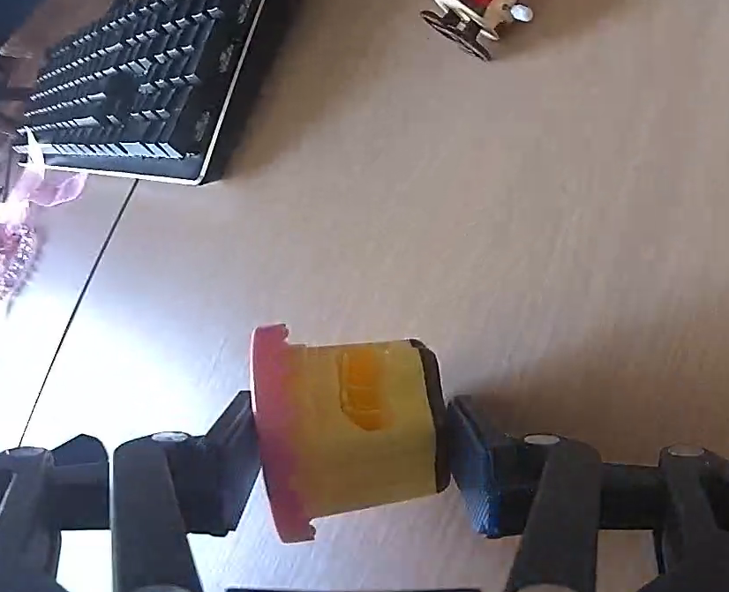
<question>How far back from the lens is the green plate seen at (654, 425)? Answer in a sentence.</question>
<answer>No green plate in view, so I can't say.</answer>
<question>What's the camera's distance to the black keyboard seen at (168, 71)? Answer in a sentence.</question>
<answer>The scene depth at the black keyboard seen at (168, 71) is 33.3 cm.</answer>
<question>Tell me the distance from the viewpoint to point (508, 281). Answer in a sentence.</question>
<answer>Point (508, 281) has a depth from the camera of 18.7 cm.</answer>
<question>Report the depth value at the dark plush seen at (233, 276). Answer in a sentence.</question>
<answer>I can't see the dark plush here.</answer>
